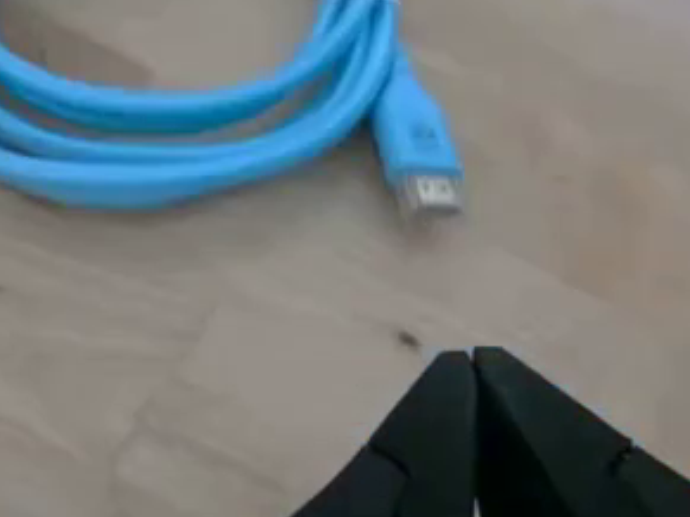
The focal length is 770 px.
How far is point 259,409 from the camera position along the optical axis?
0.187 meters

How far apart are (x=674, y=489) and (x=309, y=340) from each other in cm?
13.6

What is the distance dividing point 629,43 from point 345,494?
21.8cm

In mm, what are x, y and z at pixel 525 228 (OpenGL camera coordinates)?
(51, 8, -213)

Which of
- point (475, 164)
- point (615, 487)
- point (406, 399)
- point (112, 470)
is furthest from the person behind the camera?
point (475, 164)

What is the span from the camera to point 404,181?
0.660 feet

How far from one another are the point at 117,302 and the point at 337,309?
0.178 feet

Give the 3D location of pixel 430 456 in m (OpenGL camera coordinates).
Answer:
(0.008, -0.018, -0.071)

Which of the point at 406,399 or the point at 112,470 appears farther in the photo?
the point at 112,470

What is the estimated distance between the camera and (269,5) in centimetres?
23.0

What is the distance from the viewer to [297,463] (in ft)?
0.603

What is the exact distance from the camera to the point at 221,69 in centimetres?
21.9

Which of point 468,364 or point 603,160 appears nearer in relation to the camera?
point 468,364

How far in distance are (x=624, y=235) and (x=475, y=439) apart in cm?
15.8

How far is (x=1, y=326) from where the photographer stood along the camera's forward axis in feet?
0.613

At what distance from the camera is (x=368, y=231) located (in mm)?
207

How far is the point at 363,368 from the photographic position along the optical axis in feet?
0.635

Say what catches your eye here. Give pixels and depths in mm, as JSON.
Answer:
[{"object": "coil", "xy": [126, 41], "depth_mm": 219}]
